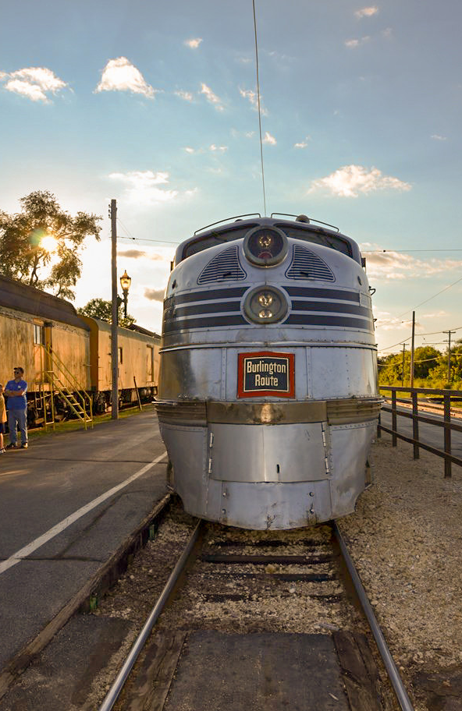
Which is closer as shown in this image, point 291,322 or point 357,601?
point 357,601

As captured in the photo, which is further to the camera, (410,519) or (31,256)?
(31,256)

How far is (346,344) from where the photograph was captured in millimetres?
4798

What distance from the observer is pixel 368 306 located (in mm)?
5374

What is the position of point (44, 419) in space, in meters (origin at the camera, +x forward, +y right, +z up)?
(14.43, -5.31, -1.84)

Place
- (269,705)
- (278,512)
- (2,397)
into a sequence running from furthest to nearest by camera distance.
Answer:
(2,397) → (278,512) → (269,705)

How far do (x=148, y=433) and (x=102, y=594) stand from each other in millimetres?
9221

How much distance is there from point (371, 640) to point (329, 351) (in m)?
2.41

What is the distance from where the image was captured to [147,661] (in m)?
2.80

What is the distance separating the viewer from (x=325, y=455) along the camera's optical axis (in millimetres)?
4451

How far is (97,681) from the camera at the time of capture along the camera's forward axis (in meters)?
2.65

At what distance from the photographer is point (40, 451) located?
10200mm

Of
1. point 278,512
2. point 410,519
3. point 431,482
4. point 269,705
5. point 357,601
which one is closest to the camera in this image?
point 269,705

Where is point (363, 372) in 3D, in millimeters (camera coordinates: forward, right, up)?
(4989, 1310, -167)

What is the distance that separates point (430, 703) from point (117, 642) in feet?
5.86

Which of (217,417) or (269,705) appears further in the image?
(217,417)

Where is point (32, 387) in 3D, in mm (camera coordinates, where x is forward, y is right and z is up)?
(14428, -5653, -902)

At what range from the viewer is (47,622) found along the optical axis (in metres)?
3.20

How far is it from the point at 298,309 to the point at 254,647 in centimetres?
275

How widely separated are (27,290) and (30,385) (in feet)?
9.08

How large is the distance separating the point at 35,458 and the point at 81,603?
6290 millimetres

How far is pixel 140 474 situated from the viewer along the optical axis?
24.6ft

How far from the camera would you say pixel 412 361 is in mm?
49179
